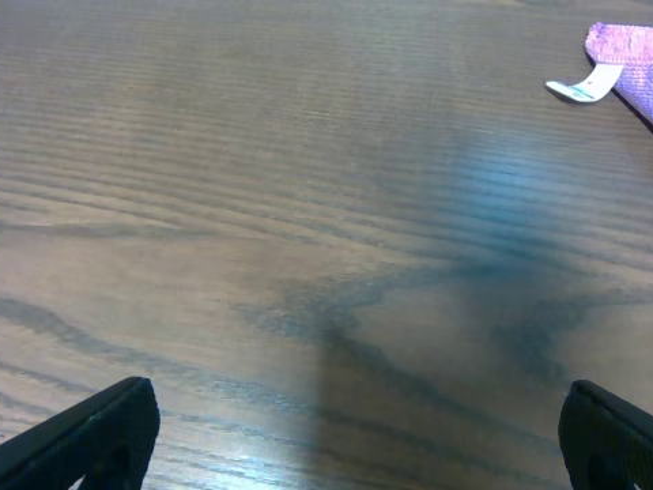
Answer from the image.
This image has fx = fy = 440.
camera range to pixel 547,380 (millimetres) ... 180
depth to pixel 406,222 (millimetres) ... 218
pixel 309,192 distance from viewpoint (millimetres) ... 232
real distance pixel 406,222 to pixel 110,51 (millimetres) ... 225
